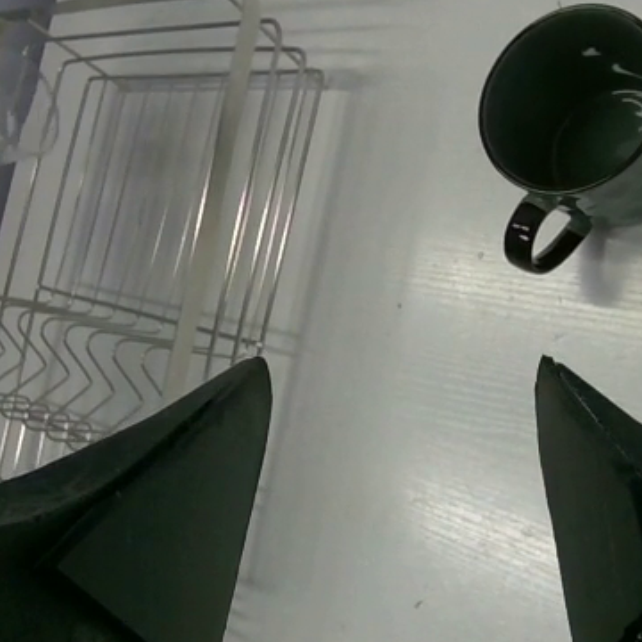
<question>If the robot was trying to centre the black mug, did its aim overshoot to the left?
A. yes B. no</question>
<answer>A. yes</answer>
<question>Viewing this photo on a small screen that starts at the top and scrolls down, which of the black mug or the handle comes into view first?
A. the handle B. the black mug</question>
<answer>B. the black mug</answer>
